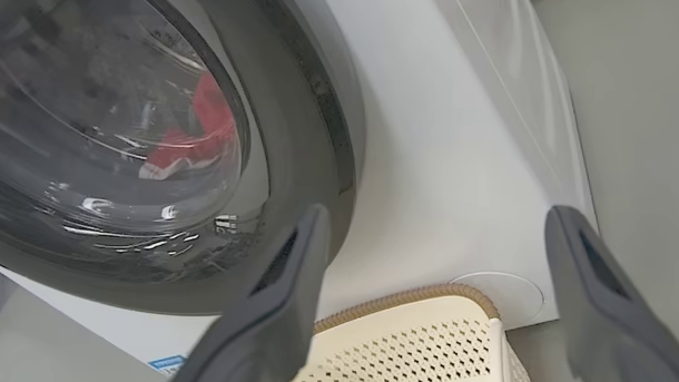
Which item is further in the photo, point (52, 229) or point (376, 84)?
point (52, 229)

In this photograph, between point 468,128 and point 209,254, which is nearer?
point 468,128

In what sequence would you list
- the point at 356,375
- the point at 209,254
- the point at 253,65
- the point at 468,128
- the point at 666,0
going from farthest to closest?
the point at 666,0, the point at 356,375, the point at 209,254, the point at 468,128, the point at 253,65

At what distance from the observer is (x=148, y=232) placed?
55.5 cm

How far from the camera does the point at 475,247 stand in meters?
0.50

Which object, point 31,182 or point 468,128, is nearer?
point 468,128

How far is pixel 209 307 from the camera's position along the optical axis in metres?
0.56

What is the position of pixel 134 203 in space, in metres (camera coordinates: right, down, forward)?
(-0.203, 0.011, 0.587)

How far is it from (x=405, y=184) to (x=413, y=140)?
0.05 m

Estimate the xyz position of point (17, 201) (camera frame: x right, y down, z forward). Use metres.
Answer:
(-0.302, 0.008, 0.564)

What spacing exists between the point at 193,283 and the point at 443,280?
0.786ft

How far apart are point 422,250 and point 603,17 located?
1.992ft

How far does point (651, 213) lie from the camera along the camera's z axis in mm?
578

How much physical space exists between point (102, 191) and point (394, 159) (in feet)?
1.04

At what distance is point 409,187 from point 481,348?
0.680ft

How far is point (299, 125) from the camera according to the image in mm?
371

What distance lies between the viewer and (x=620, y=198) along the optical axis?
61.7 cm

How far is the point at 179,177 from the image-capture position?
0.61 m

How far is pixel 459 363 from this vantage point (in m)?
0.59

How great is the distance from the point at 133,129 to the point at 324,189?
29.4 centimetres

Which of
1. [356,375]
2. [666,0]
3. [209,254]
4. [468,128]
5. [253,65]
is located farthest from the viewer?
[666,0]

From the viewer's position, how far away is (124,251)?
0.56 m

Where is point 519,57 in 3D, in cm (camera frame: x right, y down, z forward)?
(17.7, -13.0, 51.0)
